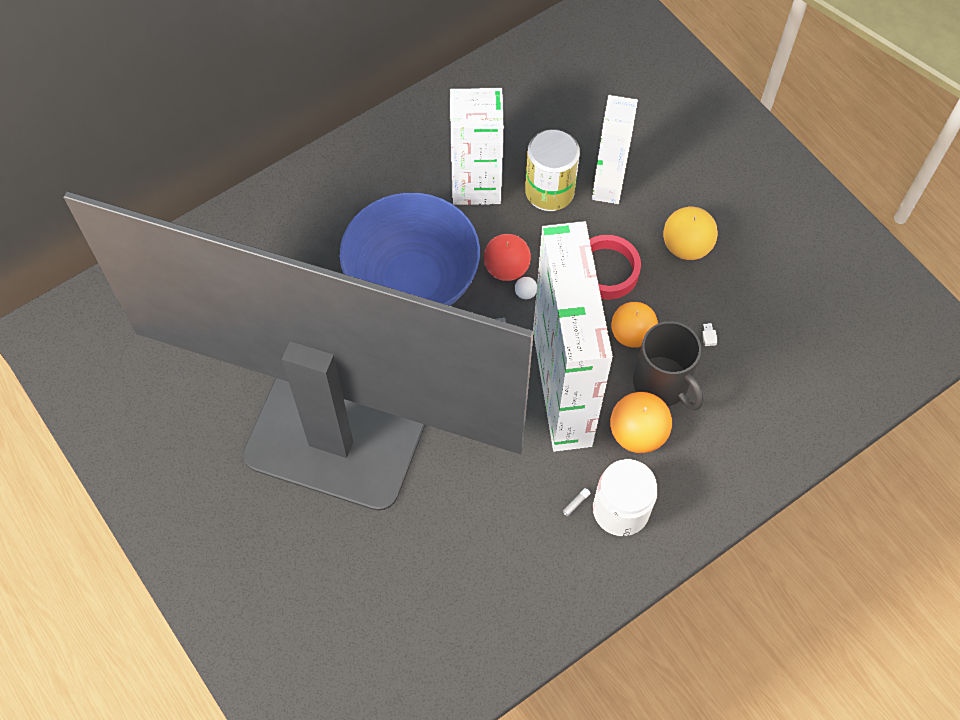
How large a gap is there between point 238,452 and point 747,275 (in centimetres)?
76.9

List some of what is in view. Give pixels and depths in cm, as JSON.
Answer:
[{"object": "ball", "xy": [526, 288], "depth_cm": 180.1}, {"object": "mug", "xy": [671, 356], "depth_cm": 177.4}]

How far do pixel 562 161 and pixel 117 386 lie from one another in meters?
0.699

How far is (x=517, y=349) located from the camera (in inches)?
51.53

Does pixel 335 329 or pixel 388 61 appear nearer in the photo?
pixel 335 329

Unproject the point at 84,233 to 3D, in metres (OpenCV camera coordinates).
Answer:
(-0.439, -0.141, 1.409)

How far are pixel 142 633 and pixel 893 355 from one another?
145.1 centimetres

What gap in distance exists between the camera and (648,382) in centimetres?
170.6

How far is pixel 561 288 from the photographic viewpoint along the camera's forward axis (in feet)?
4.966

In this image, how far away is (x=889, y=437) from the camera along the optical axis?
100.90 inches

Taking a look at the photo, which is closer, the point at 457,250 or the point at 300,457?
the point at 300,457

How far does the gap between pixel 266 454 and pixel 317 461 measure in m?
0.070

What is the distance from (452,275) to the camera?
183.0 cm

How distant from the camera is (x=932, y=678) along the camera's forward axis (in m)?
2.354

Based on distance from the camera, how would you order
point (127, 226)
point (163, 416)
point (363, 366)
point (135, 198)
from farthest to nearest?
1. point (135, 198)
2. point (163, 416)
3. point (363, 366)
4. point (127, 226)

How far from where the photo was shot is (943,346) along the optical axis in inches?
70.75

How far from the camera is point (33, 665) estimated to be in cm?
235.7

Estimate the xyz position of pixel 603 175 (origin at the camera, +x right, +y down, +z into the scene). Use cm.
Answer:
(17.9, -26.7, 183.9)
